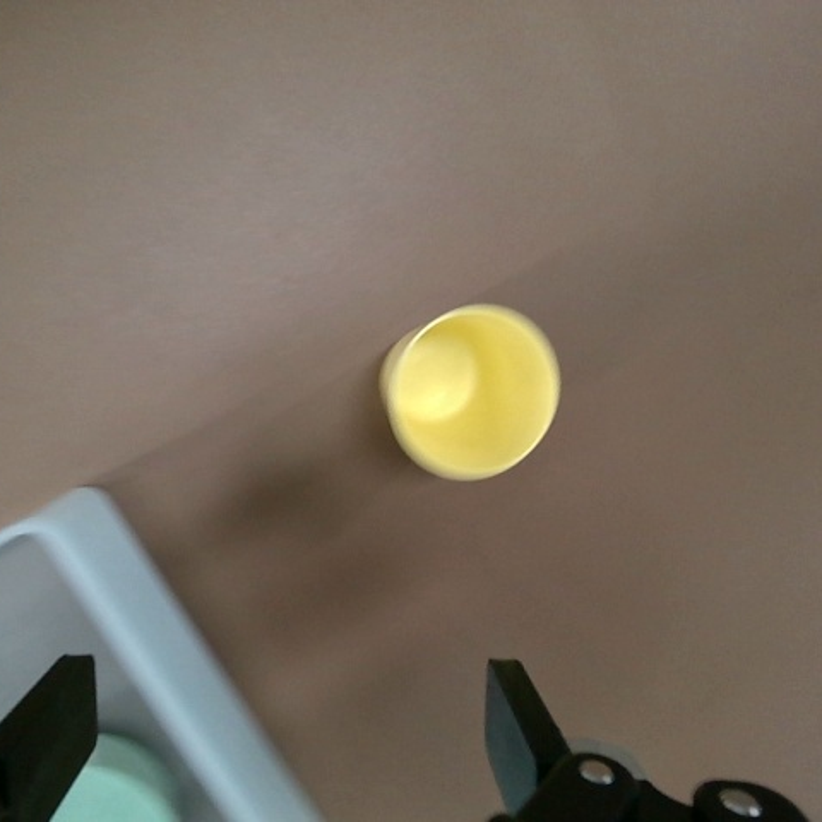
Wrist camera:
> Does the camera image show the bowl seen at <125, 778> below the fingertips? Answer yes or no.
yes
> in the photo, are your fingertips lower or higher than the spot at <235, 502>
lower
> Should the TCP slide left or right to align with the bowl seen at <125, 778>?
left
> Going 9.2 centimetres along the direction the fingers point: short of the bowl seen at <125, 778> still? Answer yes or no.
yes
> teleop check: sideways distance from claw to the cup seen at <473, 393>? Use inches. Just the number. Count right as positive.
3.4
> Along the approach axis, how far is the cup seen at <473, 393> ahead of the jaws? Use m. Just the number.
0.210
